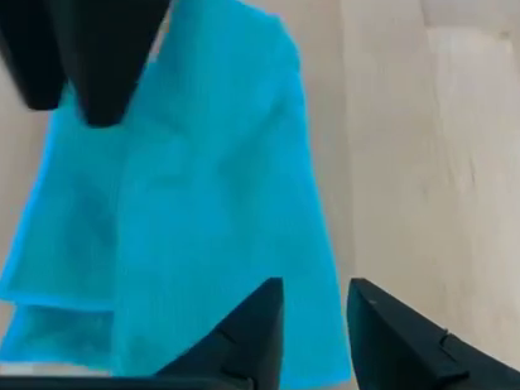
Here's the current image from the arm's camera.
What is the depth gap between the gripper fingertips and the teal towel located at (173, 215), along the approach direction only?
The along-axis distance from the fingertips to the teal towel located at (173, 215) works out to 2.7 in.
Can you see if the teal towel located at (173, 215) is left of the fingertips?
yes
